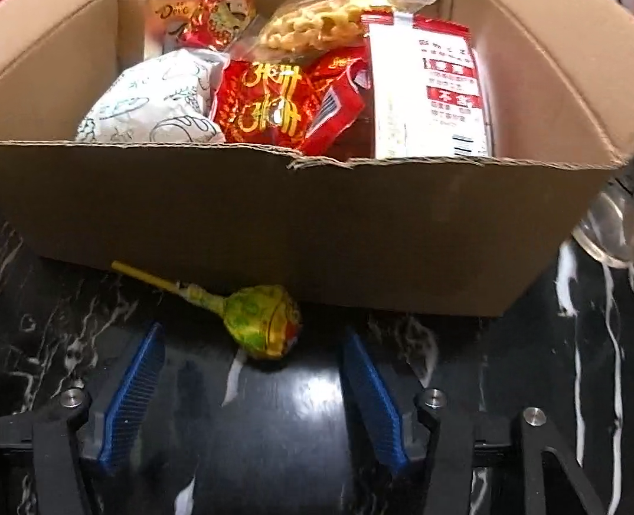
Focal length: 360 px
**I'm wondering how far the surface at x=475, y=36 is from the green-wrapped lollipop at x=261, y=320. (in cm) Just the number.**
19.8

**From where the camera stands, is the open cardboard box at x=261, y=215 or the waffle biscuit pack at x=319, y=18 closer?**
open cardboard box

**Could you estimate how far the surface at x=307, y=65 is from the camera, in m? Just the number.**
0.187

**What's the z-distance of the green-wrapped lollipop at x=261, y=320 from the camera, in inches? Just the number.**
4.6

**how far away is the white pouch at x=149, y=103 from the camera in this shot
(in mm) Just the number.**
147

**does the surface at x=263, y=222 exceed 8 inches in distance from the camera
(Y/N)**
N

